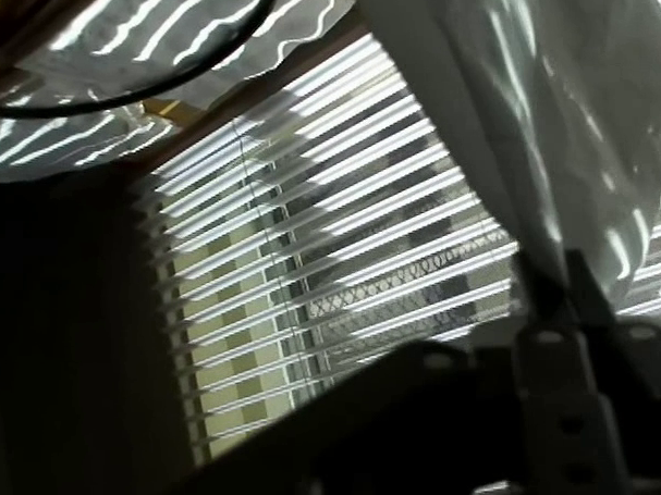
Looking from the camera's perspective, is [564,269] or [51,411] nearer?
[564,269]

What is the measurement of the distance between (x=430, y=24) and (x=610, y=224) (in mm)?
51

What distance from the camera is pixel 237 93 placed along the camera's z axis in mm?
705

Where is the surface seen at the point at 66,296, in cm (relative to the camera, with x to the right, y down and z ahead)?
(-27.9, 5.1, 89.4)

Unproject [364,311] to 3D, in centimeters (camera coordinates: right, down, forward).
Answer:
(2.8, 5.1, 63.9)

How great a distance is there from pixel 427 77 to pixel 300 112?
523 mm

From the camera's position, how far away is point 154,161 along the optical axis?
78.0cm

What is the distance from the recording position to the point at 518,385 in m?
0.112

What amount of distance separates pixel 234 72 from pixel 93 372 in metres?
0.405

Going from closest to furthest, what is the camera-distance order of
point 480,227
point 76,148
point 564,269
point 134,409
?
point 564,269 < point 480,227 < point 76,148 < point 134,409

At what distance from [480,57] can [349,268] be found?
0.503m

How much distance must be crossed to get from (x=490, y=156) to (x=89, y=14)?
412mm

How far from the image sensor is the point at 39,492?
0.949 meters

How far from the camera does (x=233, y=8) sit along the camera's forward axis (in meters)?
0.530

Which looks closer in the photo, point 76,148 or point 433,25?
point 433,25

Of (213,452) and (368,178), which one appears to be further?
(213,452)

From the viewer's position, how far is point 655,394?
105mm

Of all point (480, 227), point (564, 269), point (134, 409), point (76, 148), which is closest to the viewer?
point (564, 269)

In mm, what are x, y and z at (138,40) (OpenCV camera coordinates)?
(-127, -138, 541)

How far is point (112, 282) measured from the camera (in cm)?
84.0

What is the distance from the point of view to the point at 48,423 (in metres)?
0.932

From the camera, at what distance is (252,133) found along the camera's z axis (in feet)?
2.290

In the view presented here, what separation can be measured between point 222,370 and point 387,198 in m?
0.242
